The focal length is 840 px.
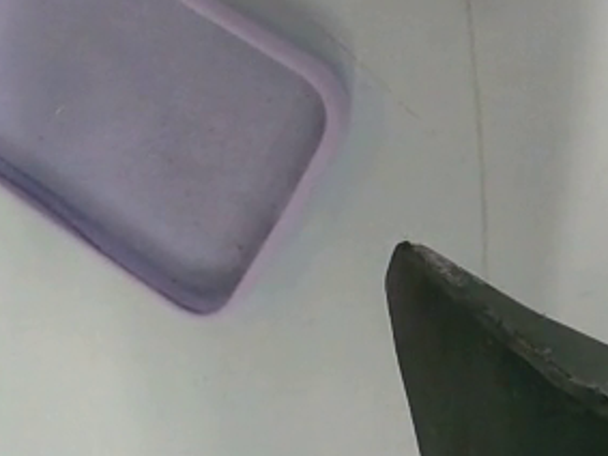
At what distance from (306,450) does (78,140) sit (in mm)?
103

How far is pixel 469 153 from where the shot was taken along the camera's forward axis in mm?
194

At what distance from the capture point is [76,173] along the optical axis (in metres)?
0.227

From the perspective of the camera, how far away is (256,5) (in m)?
0.199

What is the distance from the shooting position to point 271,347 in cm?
22.4

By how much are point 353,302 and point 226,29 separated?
74 mm

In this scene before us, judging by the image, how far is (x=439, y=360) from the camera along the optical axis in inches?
4.97

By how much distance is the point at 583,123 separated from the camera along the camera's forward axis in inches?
7.29

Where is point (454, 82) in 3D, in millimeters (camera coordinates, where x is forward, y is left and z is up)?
(190, -33, 32)

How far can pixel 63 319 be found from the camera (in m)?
0.243

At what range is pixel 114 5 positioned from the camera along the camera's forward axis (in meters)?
0.209

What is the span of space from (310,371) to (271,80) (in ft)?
0.248

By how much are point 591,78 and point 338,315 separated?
0.266 feet

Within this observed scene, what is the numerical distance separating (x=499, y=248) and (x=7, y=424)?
163 millimetres

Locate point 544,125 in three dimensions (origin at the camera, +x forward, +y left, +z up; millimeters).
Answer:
(187, -51, 22)

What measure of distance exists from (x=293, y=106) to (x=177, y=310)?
67mm

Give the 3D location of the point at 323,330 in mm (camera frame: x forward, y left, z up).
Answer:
(218, -4, -26)

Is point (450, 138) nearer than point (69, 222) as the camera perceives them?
Yes

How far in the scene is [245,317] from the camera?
22.4cm
